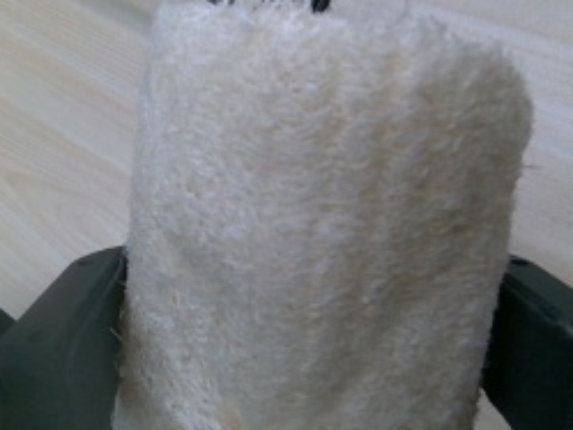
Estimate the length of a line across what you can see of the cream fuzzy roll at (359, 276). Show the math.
Actual span ≈ 5.4 cm
Edges: (130, 255), (494, 289)
Apparent span = sqrt((494 - 130)^2 + (289 - 255)^2) = 366 px
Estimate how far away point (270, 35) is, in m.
0.058
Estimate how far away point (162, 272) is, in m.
0.072
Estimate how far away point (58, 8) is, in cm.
24.9
